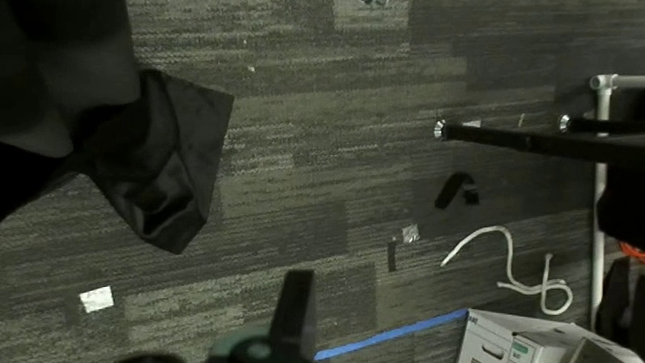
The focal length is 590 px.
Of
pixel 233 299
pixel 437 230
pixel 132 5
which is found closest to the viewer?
pixel 132 5

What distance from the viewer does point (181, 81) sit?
137.6cm

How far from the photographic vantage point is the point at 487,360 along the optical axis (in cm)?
171.1

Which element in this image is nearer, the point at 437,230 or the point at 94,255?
the point at 94,255

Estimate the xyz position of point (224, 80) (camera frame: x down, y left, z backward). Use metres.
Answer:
(-0.234, 0.225, -1.422)

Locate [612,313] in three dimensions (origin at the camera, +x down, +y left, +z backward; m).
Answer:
(0.461, -1.014, -1.995)

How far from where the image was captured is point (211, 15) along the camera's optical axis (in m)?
1.387

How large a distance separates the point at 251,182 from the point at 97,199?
350 mm

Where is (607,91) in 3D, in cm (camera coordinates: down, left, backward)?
(-28.8, -90.7, -185.3)

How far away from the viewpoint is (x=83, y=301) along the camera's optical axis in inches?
54.69

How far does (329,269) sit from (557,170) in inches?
32.52

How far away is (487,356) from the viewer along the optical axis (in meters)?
1.715

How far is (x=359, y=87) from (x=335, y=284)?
53.7 cm

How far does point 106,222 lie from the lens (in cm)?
137.9

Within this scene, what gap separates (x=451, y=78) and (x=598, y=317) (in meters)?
1.053

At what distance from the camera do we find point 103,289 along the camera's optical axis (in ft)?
4.596

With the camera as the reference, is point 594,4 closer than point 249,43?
No

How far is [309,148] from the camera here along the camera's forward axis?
153.2 cm

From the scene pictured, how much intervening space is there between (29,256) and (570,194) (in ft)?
5.127

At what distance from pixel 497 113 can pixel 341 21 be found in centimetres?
56.1

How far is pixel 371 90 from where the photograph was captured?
5.150ft

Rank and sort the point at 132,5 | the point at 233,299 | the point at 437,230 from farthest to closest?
the point at 437,230 > the point at 233,299 > the point at 132,5
